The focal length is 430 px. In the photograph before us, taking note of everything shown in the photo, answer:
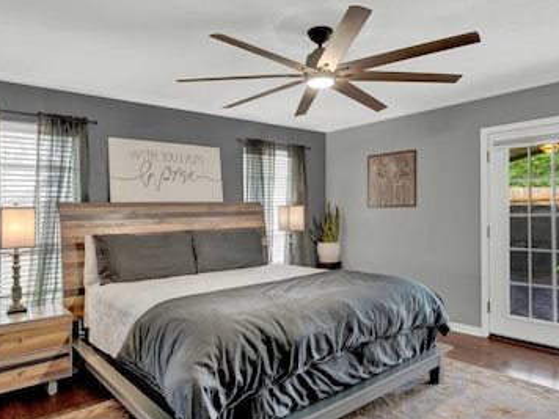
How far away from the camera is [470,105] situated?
455 centimetres

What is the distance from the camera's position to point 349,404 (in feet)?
8.33

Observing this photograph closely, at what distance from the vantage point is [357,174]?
5.69 metres

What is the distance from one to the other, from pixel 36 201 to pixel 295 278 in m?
2.30

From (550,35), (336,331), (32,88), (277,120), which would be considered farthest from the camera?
(277,120)

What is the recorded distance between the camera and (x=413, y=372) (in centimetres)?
301

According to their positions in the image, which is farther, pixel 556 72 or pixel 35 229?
pixel 556 72

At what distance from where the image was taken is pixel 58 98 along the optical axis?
374 centimetres

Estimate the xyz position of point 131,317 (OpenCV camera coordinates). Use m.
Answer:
(-0.94, 0.69, 2.66)

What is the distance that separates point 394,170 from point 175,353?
3.84 meters

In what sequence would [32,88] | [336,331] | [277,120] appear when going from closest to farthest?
[336,331]
[32,88]
[277,120]

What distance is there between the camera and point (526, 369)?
11.8 feet

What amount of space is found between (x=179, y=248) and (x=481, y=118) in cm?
331

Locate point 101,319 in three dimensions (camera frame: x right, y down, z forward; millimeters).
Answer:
(-1306, 804, 3060)

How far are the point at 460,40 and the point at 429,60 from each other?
1.49m

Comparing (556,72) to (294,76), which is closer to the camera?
(294,76)

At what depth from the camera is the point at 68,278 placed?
3.62 m

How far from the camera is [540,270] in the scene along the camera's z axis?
4181mm

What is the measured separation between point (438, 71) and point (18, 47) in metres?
3.33

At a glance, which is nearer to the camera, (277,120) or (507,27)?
(507,27)

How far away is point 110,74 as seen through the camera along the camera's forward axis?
359cm

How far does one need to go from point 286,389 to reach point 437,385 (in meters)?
1.53

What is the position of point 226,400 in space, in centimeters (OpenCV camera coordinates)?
(-25, 89, 197)
